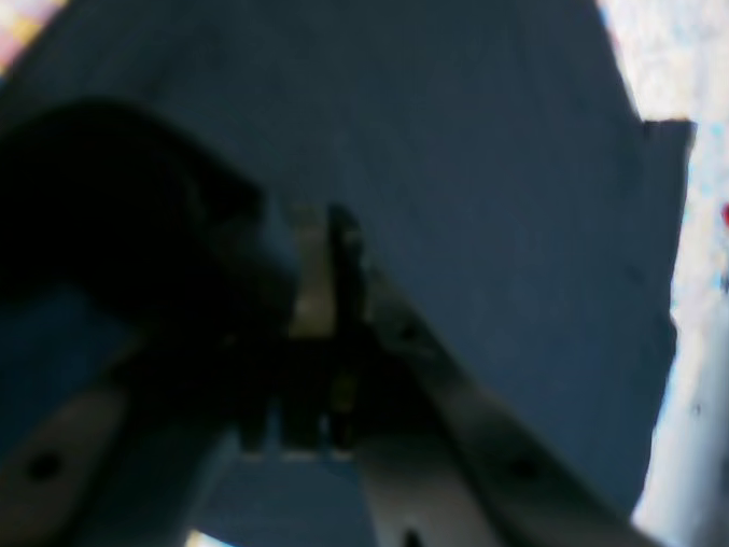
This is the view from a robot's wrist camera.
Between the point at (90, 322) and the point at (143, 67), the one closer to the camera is the point at (90, 322).
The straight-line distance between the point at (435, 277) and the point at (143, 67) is 0.176 meters.
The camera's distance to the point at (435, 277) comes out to 0.294 meters.
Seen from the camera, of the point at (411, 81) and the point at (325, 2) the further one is the point at (411, 81).
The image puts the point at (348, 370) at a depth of 0.099 meters.
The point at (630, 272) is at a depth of 0.541 meters.
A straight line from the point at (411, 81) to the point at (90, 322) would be 0.179 meters long.
